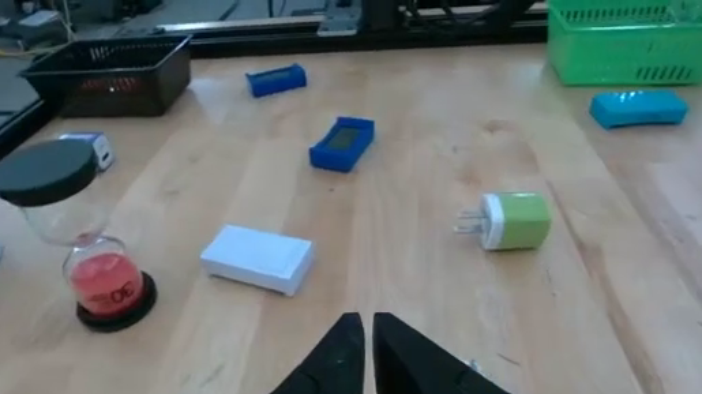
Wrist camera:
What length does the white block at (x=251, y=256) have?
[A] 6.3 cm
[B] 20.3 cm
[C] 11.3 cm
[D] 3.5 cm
A
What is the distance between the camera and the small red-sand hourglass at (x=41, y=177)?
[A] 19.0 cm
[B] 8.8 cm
A
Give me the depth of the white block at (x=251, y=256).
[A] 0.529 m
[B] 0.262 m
B
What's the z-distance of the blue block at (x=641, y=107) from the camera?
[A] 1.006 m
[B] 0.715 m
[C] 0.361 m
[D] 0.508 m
C
